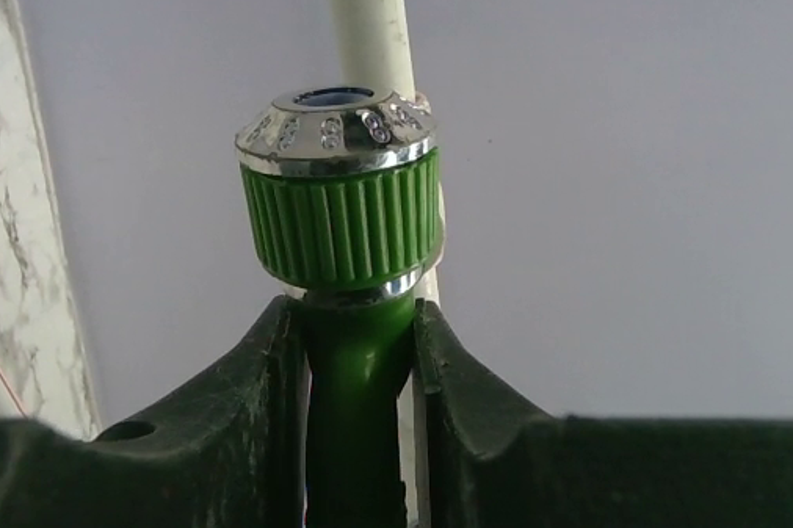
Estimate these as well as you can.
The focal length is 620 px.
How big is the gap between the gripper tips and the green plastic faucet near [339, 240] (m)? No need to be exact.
0.05
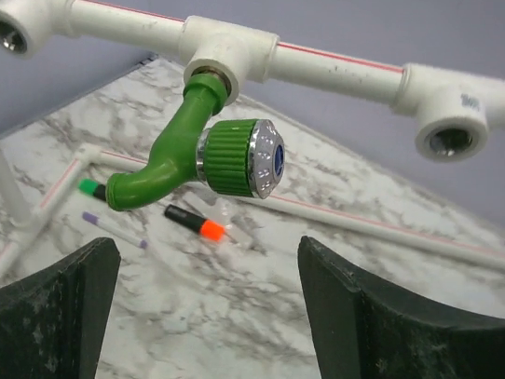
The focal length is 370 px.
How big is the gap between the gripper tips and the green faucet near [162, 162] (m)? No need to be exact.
0.06
